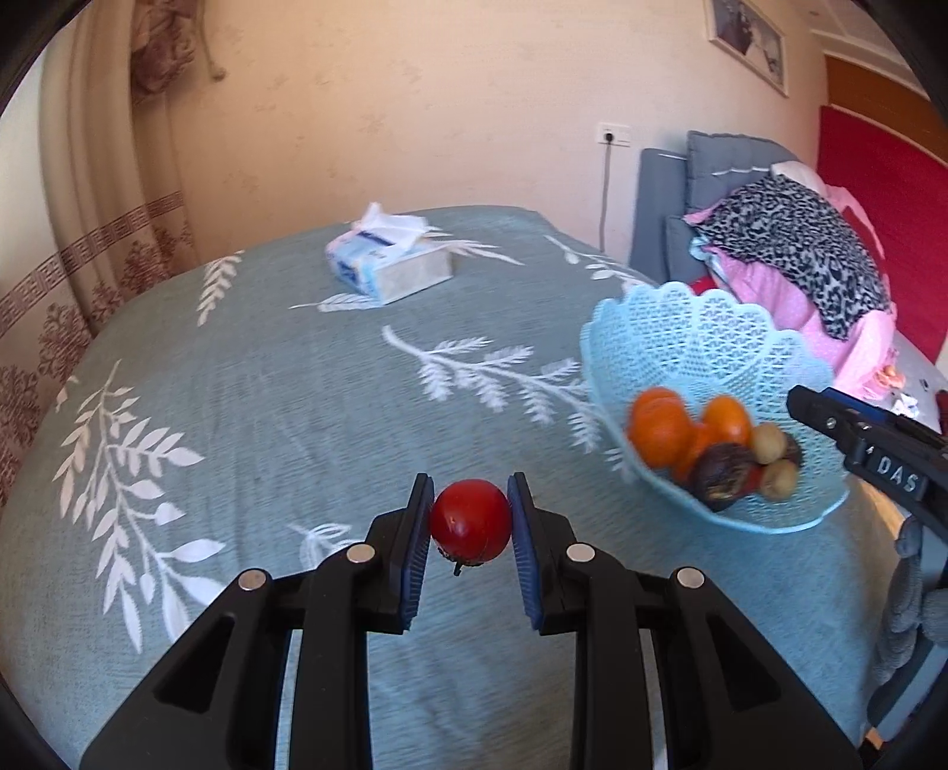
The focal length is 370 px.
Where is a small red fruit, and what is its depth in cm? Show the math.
Pixel: (468, 512)
Edges: (435, 539), (508, 503)
Size in pixels = sqrt((508 - 435)^2 + (539 - 503)^2) = 81 px
True size: about 2.5 cm
Depth = focal length * true size / size in pixels = 370 * 2.5 / 81 = 11.4 cm
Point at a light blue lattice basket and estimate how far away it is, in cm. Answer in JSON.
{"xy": [705, 346], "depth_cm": 26.2}
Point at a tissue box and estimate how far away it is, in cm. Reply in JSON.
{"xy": [356, 255], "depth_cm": 35.5}
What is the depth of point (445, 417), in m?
0.244
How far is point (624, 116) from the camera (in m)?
1.063
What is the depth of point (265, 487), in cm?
20.0
